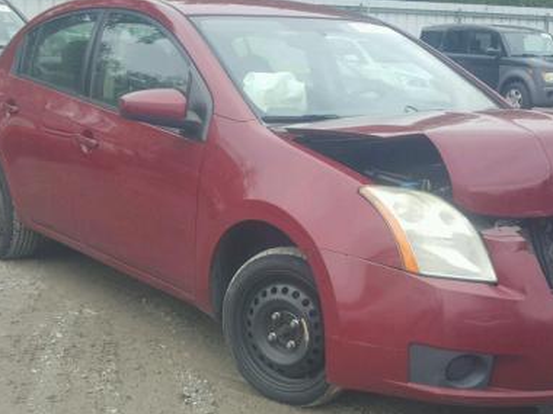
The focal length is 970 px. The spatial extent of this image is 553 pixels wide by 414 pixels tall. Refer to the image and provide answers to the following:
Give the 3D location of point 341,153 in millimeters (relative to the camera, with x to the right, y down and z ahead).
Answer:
(265, -220, 3956)

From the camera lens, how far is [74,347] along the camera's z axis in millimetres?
4784

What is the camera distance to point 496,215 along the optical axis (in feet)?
11.5

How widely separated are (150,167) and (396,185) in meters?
1.36

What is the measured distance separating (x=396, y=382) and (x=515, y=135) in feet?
3.41

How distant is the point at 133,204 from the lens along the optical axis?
15.6ft

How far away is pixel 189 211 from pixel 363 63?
1233mm

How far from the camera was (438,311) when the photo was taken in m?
3.39

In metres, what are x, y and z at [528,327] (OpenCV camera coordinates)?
(0.89, 0.43, 3.39)

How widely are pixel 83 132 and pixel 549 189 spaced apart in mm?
2586

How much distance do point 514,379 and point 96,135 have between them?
2.57 metres

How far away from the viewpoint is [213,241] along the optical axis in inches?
167

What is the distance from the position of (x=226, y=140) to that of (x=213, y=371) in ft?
3.53

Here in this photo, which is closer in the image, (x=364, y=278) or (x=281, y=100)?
(x=364, y=278)

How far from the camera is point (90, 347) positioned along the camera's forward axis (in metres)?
4.78

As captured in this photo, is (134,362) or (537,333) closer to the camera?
(537,333)

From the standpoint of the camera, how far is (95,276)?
6018 millimetres

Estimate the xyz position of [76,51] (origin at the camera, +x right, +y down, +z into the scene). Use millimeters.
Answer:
(-1115, -870, 5487)

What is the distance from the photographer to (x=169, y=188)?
4.50 meters

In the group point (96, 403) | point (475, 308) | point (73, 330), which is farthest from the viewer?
point (73, 330)

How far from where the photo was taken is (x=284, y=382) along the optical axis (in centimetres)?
401

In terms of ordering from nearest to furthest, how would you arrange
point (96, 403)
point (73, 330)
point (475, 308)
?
point (475, 308)
point (96, 403)
point (73, 330)

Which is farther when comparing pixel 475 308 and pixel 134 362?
pixel 134 362
